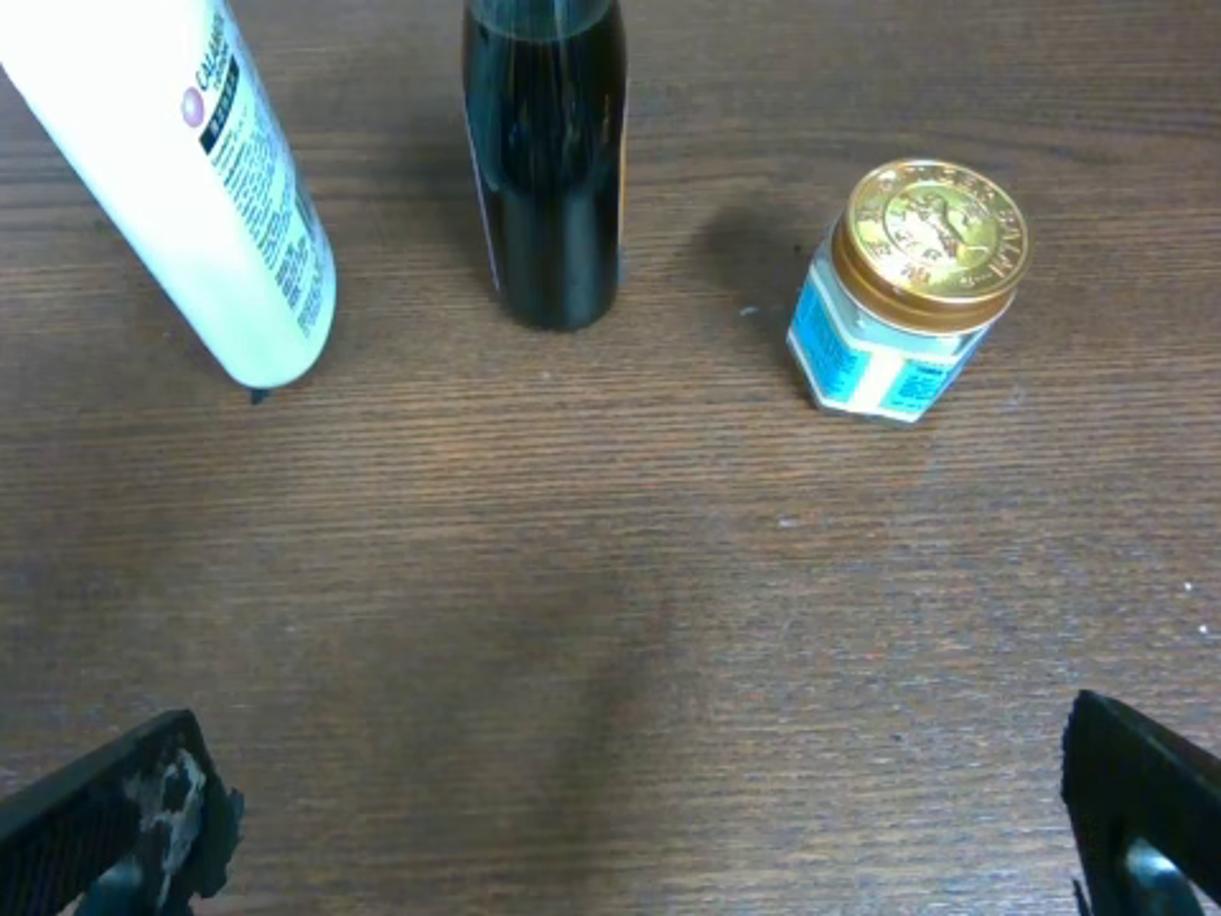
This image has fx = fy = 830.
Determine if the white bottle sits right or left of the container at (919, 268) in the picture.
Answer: left
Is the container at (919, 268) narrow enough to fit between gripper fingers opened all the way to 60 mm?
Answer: Yes.
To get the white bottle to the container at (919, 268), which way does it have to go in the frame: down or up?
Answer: down
